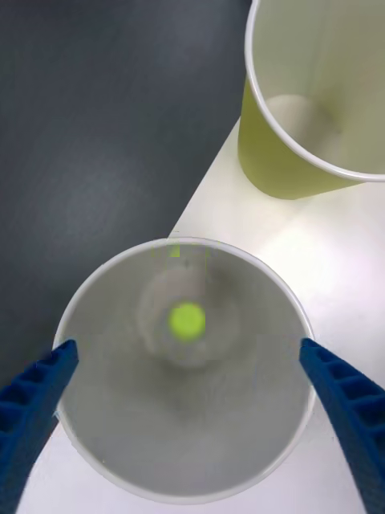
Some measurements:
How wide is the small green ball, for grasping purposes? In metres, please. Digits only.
0.054
